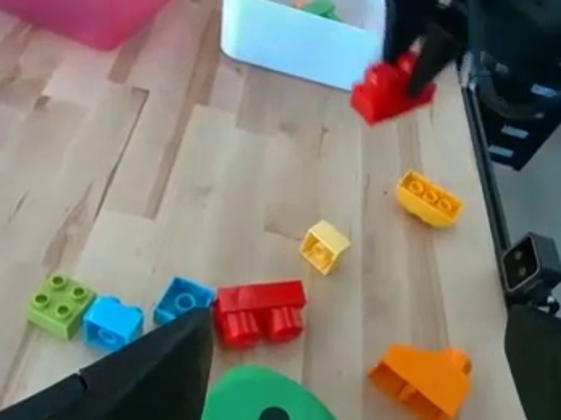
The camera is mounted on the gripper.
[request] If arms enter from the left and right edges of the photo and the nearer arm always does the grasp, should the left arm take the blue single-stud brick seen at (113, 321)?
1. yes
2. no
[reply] 1
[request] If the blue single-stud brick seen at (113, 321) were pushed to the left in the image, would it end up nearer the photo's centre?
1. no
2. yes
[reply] 1
